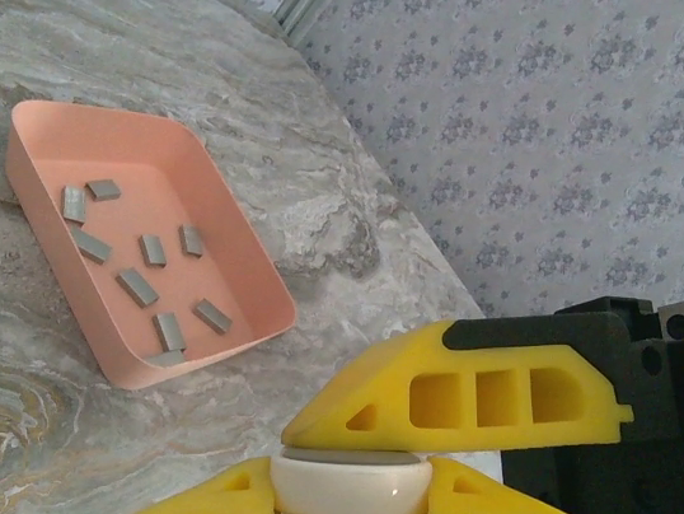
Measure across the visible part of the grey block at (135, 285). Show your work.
Actual span ≈ 2.7 cm
Endpoints: (121, 271), (153, 302)
Apparent span = √((153 - 121)² + (302 - 271)²) = 45 px
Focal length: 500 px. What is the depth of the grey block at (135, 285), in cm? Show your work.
Distance from the camera = focal length × actual span / apparent span = 500 × 2.7 / 45 = 30.0 cm
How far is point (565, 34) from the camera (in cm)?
59.8
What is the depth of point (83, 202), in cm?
32.2
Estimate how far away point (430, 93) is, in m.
0.70
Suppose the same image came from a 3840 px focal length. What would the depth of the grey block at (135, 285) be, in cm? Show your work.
Distance from the camera = focal length × actual span / apparent span = 3840 × 2.7 / 45 = 230.4 cm
